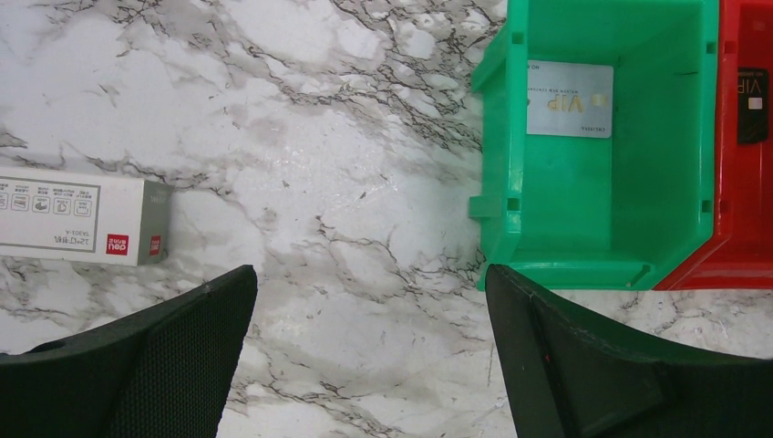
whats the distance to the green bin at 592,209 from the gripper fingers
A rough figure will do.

roughly 0.22 meters

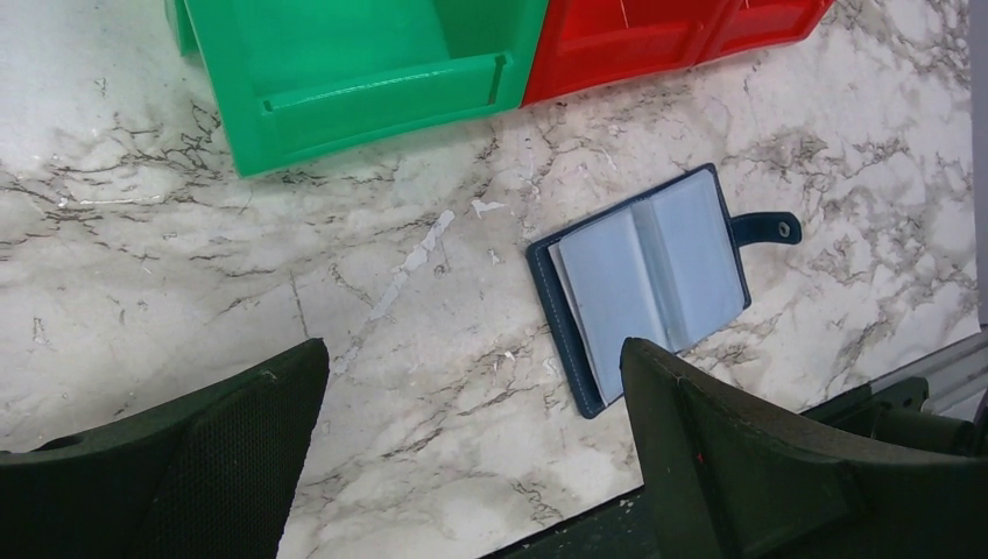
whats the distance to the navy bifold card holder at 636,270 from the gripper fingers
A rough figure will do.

roughly 0.17 meters

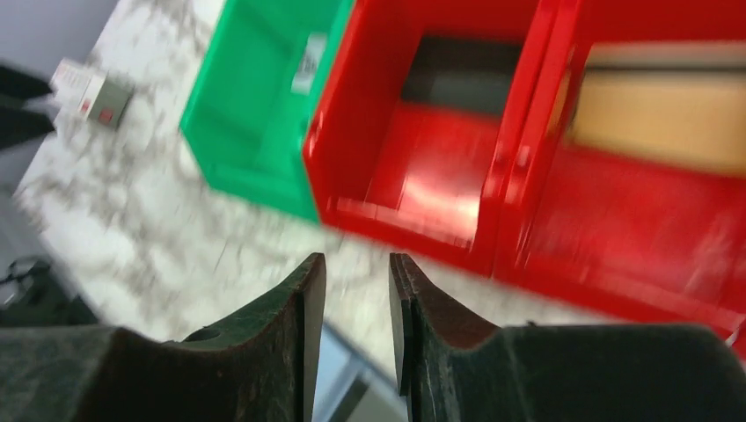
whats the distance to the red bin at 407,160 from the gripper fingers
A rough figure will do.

roughly 0.15 meters

